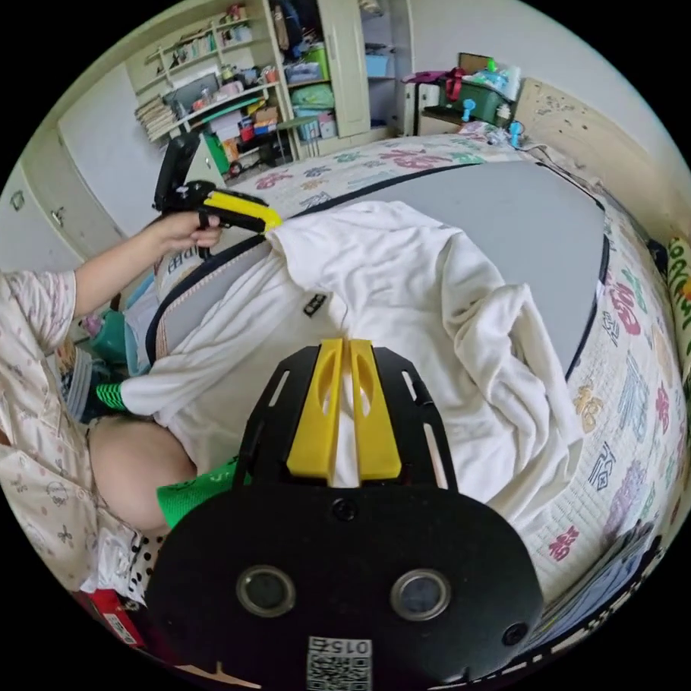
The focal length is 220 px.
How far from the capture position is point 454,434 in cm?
25.8

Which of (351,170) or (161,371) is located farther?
(351,170)

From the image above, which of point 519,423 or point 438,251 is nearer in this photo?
point 519,423

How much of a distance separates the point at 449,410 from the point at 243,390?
0.324 meters

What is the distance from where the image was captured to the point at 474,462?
0.235 meters

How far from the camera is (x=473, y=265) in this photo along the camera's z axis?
37.1 centimetres

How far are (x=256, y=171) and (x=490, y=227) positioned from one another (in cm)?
391.1

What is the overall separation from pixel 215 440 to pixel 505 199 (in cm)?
106.5

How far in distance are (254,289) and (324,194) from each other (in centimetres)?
45.7

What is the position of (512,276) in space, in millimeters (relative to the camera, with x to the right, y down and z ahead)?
(366, -151, 377)

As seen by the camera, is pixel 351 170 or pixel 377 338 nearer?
pixel 377 338

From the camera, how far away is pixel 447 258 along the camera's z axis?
402mm

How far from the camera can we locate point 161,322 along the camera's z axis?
1.498 ft

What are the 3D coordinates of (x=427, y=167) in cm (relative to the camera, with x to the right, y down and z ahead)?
(35.2, -76.6, 70.4)

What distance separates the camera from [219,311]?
16.57 inches

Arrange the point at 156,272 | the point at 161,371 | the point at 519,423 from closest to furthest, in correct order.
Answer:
the point at 519,423
the point at 161,371
the point at 156,272

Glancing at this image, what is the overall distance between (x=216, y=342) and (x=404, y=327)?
35.4 centimetres

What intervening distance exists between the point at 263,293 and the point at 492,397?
455 millimetres

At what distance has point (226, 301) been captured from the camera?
435 millimetres

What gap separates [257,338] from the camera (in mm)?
382

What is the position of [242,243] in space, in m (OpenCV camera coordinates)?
(-0.295, -0.293, 0.538)

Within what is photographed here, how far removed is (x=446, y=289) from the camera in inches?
14.03

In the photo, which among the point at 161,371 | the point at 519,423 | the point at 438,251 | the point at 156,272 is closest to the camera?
the point at 519,423
